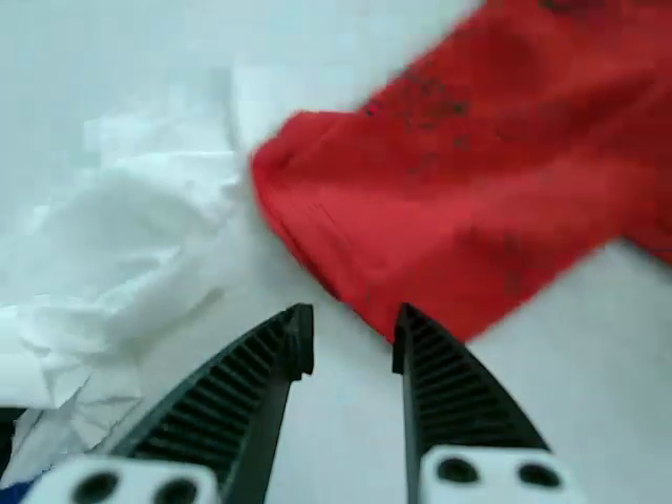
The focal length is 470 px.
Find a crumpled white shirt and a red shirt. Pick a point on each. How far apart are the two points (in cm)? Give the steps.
Crumpled white shirt: pixel (138, 232), depth ≈ 23.3 cm
Red shirt: pixel (473, 189), depth ≈ 21.1 cm
Offset across the image ≈ 15.9 cm
Depth offset = 23.3 - 21.1 = 2.2 cm
Straight-line distance = √(offset across the image² + depth offset²) = √(15.9² + 2.2²) = 16.1 cm
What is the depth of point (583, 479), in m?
0.186
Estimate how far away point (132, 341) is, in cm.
24.3
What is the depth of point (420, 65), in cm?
22.4
